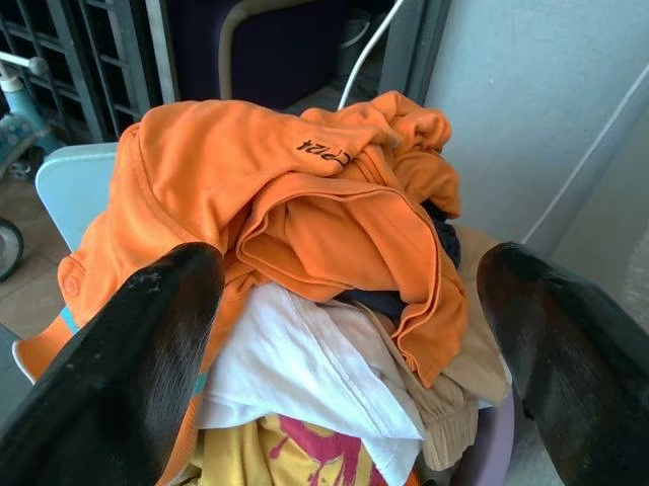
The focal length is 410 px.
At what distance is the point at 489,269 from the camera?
101 millimetres

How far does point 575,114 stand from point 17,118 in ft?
4.42

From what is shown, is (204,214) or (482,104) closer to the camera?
(204,214)

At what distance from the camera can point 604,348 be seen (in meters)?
0.06

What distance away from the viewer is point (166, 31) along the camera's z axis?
3.672ft

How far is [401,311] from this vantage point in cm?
24.3

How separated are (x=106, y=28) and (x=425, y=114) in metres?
1.08

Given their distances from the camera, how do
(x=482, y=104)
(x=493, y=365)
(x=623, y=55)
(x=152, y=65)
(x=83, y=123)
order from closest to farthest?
(x=493, y=365), (x=623, y=55), (x=482, y=104), (x=152, y=65), (x=83, y=123)

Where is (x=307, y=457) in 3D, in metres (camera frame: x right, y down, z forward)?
(-0.011, 0.121, 0.230)

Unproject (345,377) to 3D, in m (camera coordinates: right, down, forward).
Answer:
(0.009, 0.072, 0.217)

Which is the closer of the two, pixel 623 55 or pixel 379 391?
pixel 379 391

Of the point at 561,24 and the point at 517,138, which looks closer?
the point at 561,24

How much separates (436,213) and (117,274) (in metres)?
0.24

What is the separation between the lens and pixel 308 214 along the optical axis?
0.760 feet

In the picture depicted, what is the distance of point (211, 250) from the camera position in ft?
0.32

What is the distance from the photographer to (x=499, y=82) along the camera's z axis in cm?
68.8

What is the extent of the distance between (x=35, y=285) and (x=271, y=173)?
1.12 metres

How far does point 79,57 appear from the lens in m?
1.08

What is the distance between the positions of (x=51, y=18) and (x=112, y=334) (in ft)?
4.55

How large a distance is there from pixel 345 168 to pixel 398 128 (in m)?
0.10

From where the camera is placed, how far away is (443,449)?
0.802ft

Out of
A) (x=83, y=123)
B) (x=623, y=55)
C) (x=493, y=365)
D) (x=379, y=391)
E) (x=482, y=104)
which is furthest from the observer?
(x=83, y=123)

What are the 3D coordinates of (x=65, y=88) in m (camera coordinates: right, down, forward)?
(-0.787, -0.459, 1.226)
